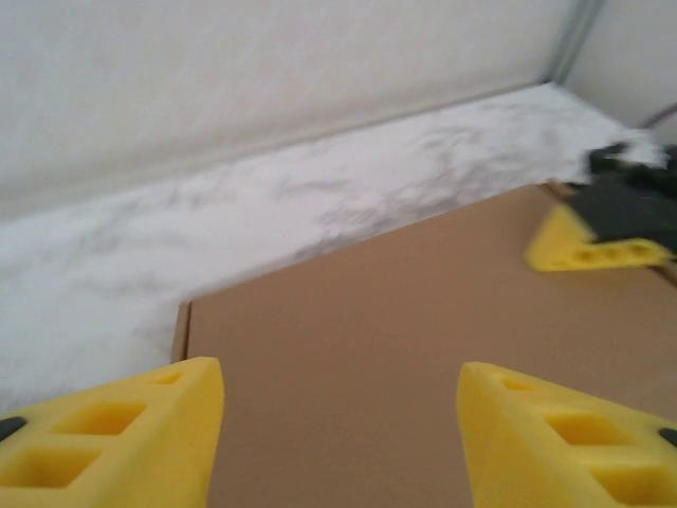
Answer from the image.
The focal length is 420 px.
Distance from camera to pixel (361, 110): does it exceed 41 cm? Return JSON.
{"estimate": true}
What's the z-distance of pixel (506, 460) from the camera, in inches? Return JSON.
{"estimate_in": 2.7}
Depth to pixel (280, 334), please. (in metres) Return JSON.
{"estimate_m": 0.264}
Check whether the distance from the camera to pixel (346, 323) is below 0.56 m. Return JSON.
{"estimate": true}
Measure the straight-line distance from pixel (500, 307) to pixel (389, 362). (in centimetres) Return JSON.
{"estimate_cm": 7.2}
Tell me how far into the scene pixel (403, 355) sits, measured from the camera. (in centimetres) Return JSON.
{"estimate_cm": 23.4}
